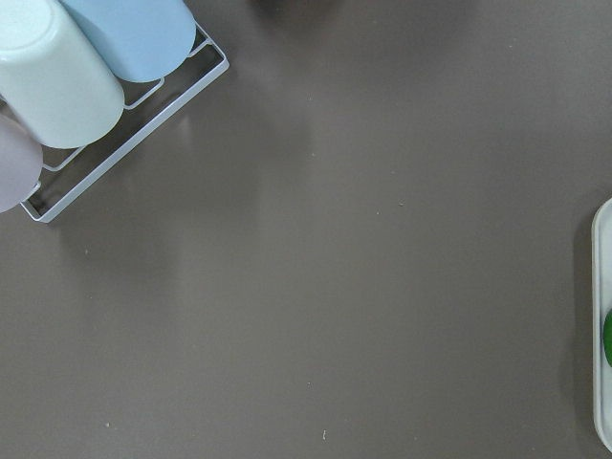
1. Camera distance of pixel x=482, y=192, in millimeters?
390 mm
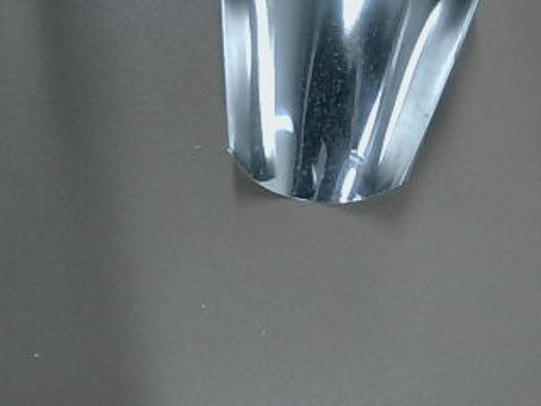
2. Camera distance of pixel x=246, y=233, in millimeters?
310 mm
